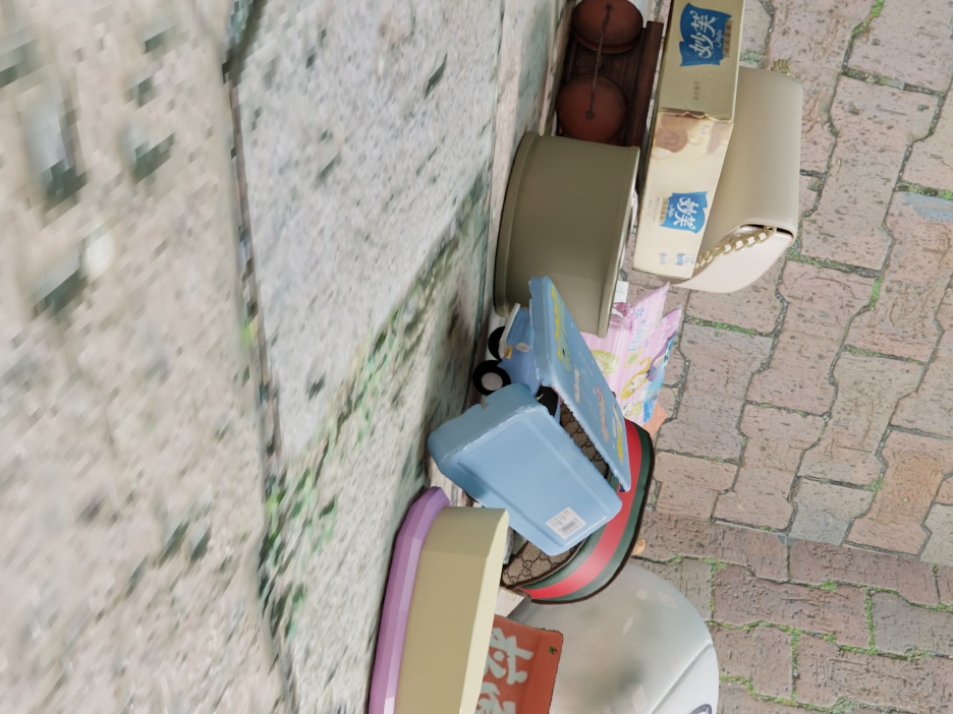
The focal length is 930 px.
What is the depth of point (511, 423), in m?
0.511
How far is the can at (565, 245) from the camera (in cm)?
62.0
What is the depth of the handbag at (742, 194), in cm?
91.3
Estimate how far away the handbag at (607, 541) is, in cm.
69.8
